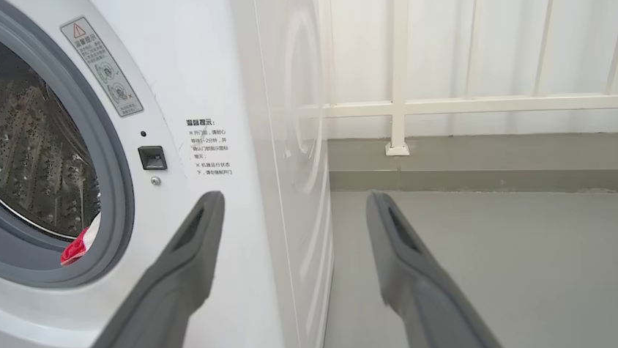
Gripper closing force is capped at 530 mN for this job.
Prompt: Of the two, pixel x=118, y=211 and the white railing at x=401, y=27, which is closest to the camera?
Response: pixel x=118, y=211

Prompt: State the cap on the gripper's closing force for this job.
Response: 530 mN

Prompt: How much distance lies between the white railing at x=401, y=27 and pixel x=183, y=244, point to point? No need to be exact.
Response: ~0.95m

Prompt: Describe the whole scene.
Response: A white front-loading washing machine stands on the left with its round opening exposed and some red and white fabric inside. To the right are a plain grey floor, a low ledge and a white railing. Two grey gripper fingers reach in from the bottom of the view.

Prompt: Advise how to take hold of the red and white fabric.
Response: Pinch a loose fold and pull gently

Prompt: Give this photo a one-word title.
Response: Laundry

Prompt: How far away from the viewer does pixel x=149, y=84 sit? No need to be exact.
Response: ~0.24m

